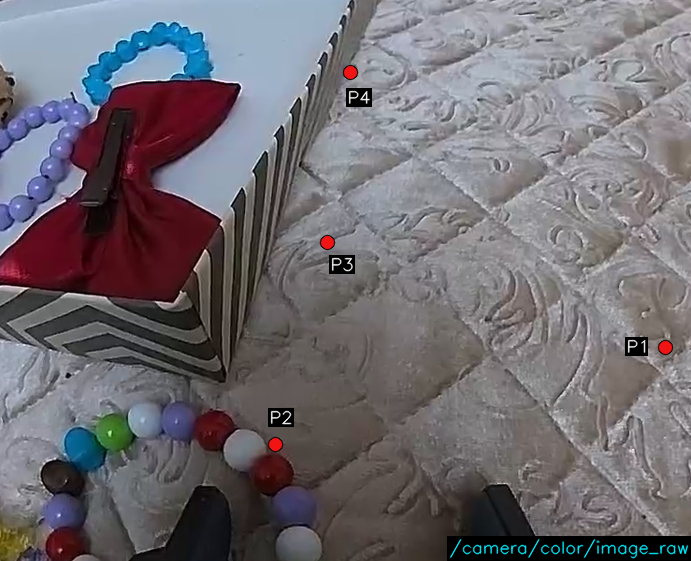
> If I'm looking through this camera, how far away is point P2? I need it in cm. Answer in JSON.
{"result_cm": 13.1}
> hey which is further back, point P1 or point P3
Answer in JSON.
{"result": "point P3"}
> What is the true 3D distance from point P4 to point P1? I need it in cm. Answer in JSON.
{"result_cm": 15.6}
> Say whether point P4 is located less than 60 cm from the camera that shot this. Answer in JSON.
{"result": true}
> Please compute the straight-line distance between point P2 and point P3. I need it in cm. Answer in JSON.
{"result_cm": 6.3}
